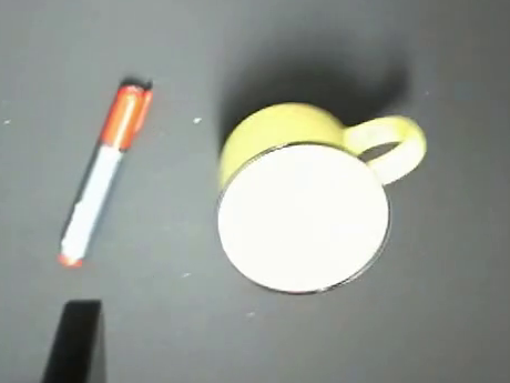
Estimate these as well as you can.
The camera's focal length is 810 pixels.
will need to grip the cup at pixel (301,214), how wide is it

~95 millimeters.

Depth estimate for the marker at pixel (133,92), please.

~502 millimeters.

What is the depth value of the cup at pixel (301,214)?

~454 millimeters.

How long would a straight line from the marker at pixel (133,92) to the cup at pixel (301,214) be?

~132 millimeters.

